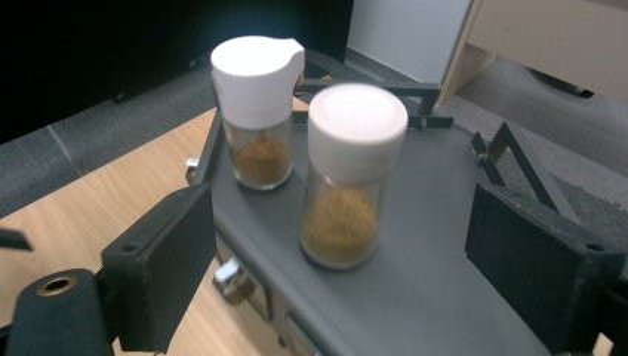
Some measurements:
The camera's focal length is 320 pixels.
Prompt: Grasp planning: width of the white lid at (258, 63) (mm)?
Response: 70 mm

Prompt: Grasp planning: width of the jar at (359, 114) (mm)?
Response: 58 mm

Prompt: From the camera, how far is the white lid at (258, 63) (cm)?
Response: 26.7 cm

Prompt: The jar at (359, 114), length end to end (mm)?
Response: 157 mm

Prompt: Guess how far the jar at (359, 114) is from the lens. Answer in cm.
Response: 22.3 cm

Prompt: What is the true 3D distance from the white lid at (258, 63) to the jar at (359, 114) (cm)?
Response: 10.3 cm

